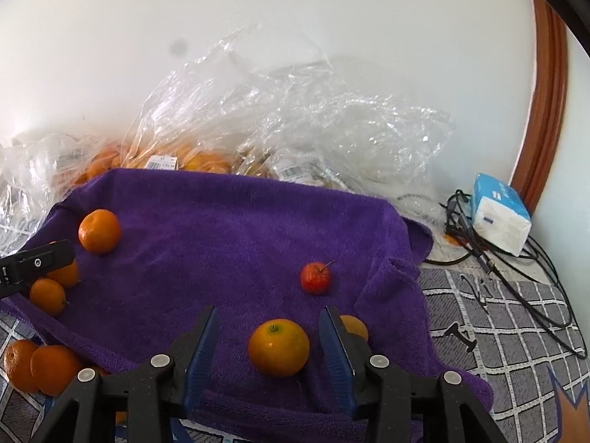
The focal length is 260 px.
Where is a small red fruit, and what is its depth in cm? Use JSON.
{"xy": [315, 277], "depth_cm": 17.5}
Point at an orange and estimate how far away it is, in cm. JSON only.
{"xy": [278, 346], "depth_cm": 12.1}
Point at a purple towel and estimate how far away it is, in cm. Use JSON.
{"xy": [223, 234], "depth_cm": 23.2}
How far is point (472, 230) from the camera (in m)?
0.255
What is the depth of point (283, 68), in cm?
29.0
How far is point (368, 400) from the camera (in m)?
0.061
